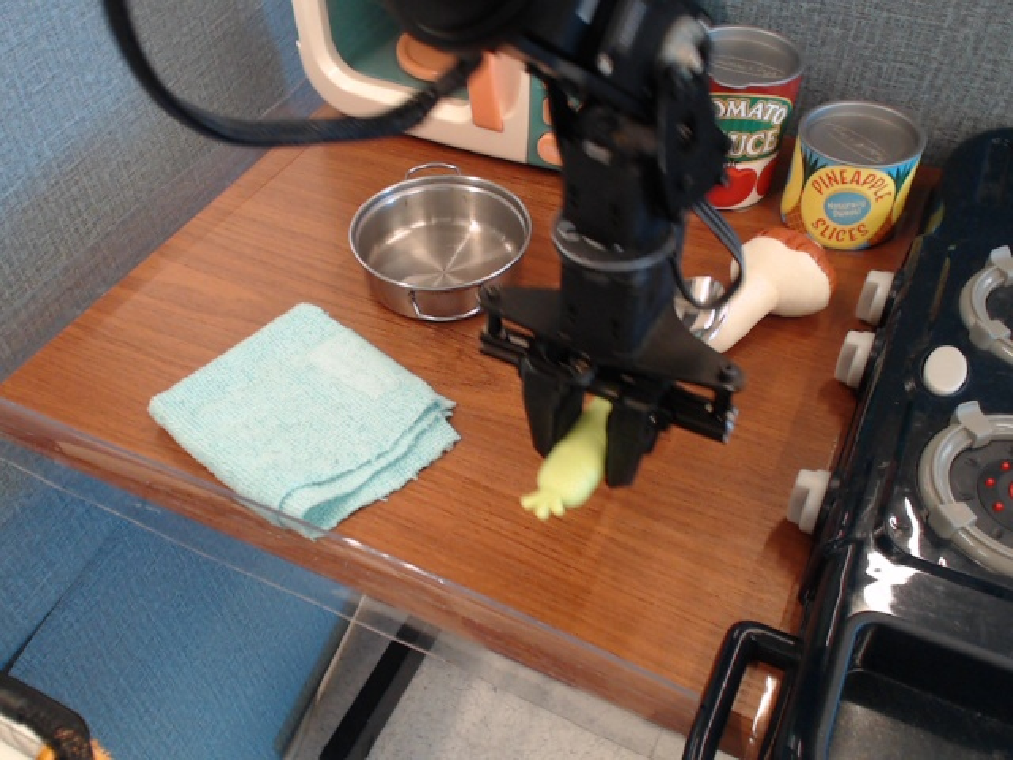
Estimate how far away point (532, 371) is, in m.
0.356
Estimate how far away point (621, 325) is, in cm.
32.4
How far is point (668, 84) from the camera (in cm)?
25.6
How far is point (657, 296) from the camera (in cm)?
34.0
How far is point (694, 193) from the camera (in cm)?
29.9
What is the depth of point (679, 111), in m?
0.266
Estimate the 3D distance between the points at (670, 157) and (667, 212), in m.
0.024
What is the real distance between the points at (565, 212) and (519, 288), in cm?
6.0
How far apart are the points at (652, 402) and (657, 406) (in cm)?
0.2
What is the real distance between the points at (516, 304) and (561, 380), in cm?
3.3
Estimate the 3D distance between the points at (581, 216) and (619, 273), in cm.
2.2
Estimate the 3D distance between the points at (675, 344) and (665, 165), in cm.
8.2
